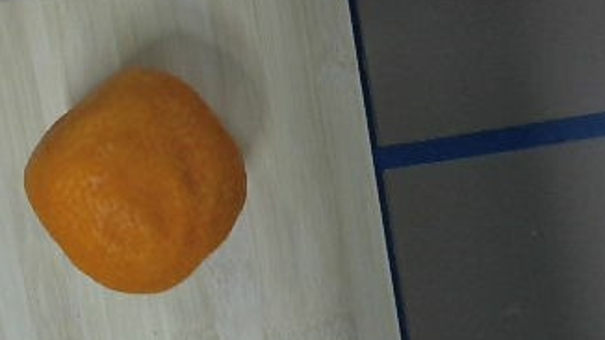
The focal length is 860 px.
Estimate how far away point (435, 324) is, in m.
0.362
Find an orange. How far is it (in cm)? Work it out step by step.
Location: (134, 177)
Edges: (62, 246), (218, 121)
Span in the image = sqrt((218 - 62)**2 + (246 - 121)**2) = 200 px
True span ~ 6.6 cm
Depth = focal length * true span / span in the image = 860 * 6.6 / 200 = 28.4 cm
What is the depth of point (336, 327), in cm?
35.3
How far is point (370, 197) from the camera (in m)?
0.343
